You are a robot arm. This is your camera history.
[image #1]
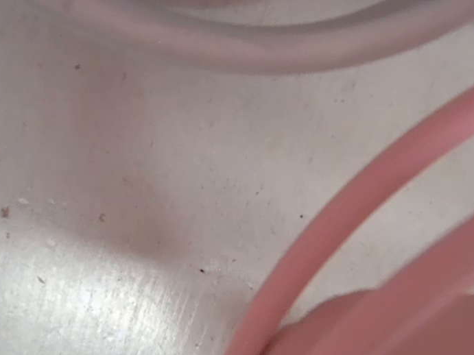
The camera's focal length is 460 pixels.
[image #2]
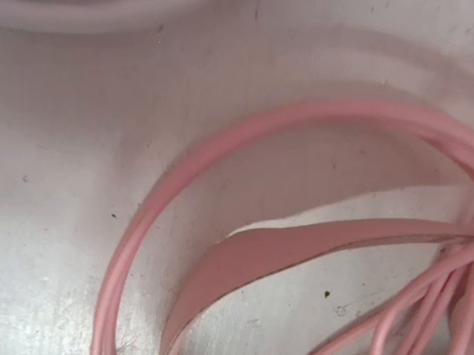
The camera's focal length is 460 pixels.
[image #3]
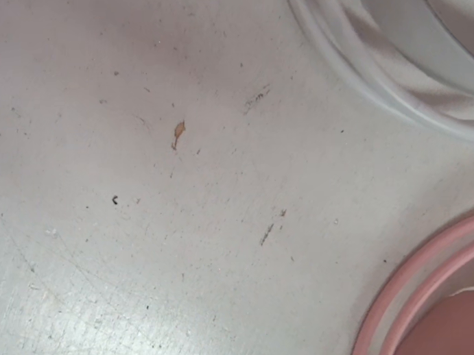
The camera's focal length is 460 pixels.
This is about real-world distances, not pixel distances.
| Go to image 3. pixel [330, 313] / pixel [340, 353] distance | 21 millimeters |
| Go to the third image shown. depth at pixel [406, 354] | 219 millimeters |
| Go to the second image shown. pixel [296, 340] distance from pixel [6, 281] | 121 millimeters |
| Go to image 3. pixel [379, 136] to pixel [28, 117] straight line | 146 millimeters |
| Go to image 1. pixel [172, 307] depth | 137 millimeters |
